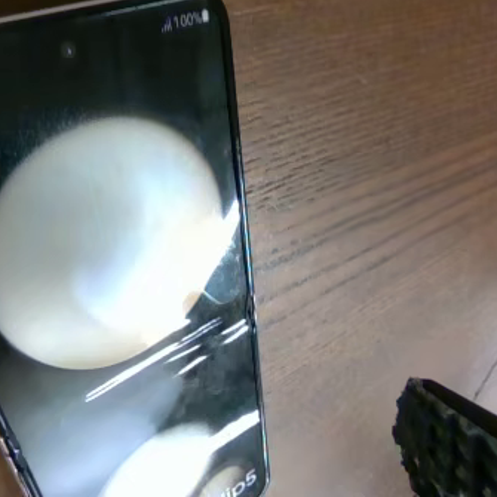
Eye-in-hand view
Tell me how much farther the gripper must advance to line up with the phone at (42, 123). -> 1.4 cm
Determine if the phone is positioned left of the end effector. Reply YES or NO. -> YES
